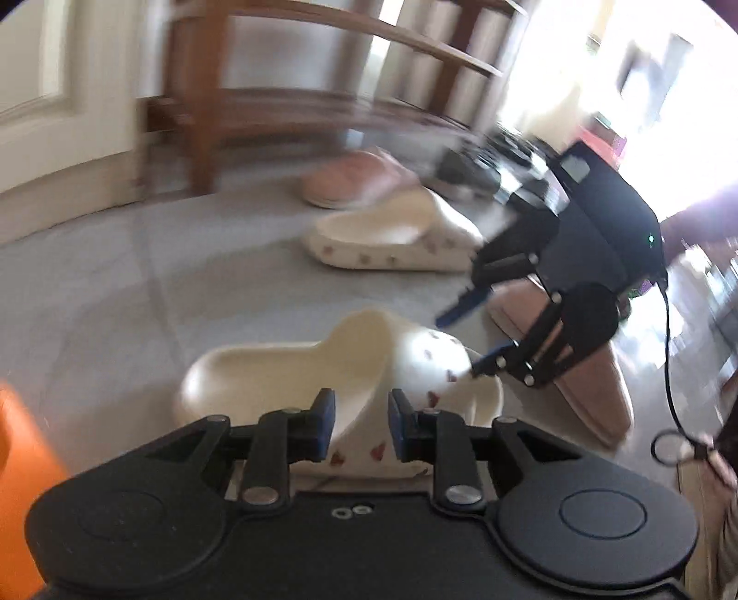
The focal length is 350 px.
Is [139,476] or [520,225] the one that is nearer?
[139,476]

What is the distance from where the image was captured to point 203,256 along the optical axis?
1.179ft

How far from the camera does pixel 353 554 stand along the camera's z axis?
46 millimetres

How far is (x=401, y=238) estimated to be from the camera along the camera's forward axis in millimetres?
396

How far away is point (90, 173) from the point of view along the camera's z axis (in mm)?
313

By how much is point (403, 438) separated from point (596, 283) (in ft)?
0.648

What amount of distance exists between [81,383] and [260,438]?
25.3cm

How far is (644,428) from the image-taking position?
332mm

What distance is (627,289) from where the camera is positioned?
0.184 metres

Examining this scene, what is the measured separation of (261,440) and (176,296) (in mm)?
285

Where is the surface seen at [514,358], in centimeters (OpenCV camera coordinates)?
(11.7, 3.4, 24.4)

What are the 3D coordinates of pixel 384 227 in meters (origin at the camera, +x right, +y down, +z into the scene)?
(0.026, -0.105, 0.406)

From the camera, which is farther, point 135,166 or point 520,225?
point 135,166

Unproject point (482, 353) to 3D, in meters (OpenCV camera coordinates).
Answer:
(0.131, 0.043, 0.359)

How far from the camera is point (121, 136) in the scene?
303 mm

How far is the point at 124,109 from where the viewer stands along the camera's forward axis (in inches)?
11.10

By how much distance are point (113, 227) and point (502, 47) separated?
3.072 ft

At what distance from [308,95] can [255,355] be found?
26.94 inches

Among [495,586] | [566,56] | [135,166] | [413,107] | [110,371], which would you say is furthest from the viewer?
[566,56]

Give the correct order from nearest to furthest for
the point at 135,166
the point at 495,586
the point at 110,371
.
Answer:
the point at 495,586, the point at 110,371, the point at 135,166

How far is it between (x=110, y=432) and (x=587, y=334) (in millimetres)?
358

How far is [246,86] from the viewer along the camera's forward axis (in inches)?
26.22
